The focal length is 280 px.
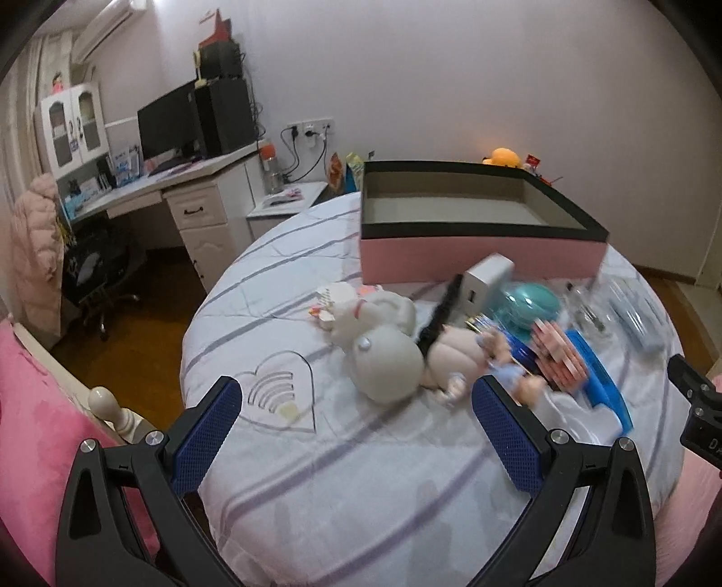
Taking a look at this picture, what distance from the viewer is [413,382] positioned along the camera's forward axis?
15.1cm

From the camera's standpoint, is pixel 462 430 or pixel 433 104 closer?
pixel 462 430

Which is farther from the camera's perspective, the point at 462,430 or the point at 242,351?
the point at 242,351

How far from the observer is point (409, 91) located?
3.326 feet

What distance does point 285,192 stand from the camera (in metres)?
1.311

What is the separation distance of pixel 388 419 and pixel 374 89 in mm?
1365

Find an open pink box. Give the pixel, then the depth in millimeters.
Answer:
(476,256), 231 millimeters

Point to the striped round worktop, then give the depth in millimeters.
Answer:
(316, 488), 121 millimeters

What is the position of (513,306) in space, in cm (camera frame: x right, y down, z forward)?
(12.3, 0.7, 19.0)

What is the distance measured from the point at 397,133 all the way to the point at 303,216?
3.500ft

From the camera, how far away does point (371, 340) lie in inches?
5.85

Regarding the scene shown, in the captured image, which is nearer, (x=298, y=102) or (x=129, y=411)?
(x=129, y=411)

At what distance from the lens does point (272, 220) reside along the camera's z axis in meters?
1.146

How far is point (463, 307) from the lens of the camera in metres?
0.219

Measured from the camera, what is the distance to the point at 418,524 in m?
0.101

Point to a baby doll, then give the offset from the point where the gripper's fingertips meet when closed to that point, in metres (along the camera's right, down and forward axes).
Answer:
(456, 357), offset (0.059, 0.000, 0.020)

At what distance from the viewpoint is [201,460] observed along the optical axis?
6.8 centimetres

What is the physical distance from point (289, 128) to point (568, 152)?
1.485m

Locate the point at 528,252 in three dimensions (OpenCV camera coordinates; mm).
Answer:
(165, -43, 224)

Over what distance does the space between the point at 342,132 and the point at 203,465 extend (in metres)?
1.419
